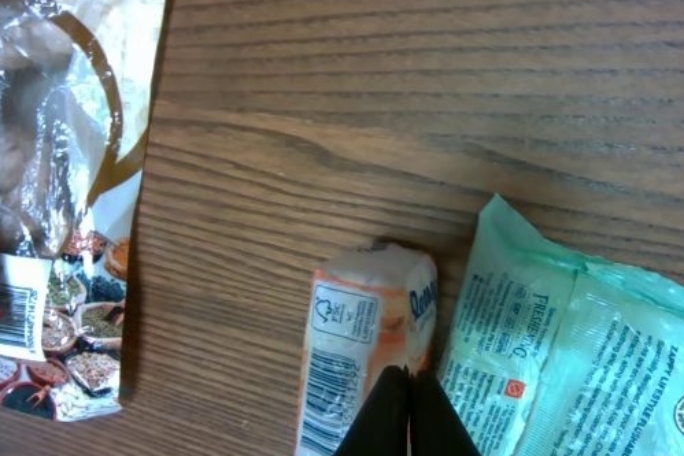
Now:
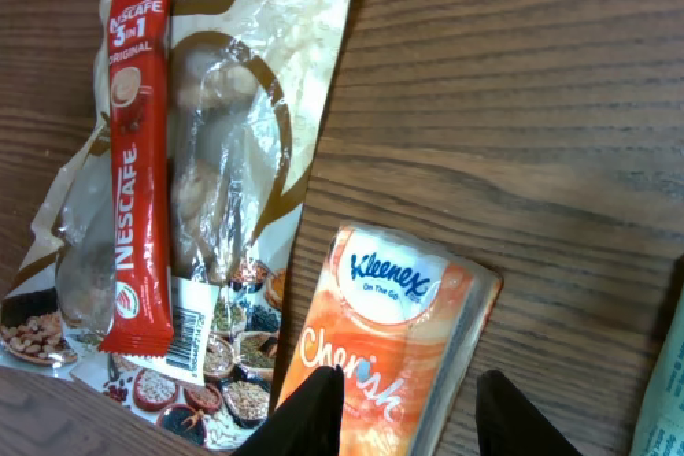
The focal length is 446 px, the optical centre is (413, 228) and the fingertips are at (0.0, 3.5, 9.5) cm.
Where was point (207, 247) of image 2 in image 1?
[33, 220]
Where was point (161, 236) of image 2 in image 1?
out of view
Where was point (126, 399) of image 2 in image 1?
out of view
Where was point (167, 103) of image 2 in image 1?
out of view
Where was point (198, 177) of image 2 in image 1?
[13, 145]
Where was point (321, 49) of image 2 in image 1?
[144, 6]
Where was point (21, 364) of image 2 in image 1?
out of view
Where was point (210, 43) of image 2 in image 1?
out of view
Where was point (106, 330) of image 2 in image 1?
out of view
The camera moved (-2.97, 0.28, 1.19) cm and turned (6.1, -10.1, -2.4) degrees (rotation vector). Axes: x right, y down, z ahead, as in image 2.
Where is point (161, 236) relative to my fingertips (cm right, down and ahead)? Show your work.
Same point in image 1: out of view, so can't triangulate
Depth by eye ≈ 16.4 cm
Right of the camera = (x - centre x) * depth / focal length = (161 - 413) * 16.4 / 446 = -9.3 cm
Down from the camera = (y - centre y) * depth / focal length = (236 - 228) * 16.4 / 446 = 0.3 cm
Offset = (right, down, depth) - fingertips = (-9.3, 0.3, 16.4) - (0.0, 3.5, 9.5) = (-9.3, -3.2, 6.9) cm
Is that point where the fingertips would close? no
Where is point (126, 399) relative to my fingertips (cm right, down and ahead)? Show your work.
Same point in image 1: out of view, so can't triangulate
Depth by eye ≈ 18.1 cm
Right of the camera ≈ -11.8 cm
Down from the camera ≈ 7.0 cm
Offset = (right, down, depth) - fingertips = (-11.8, 7.0, 18.1) - (0.0, 3.5, 9.5) = (-11.8, 3.5, 8.6) cm
Is that point where the fingertips would close? no
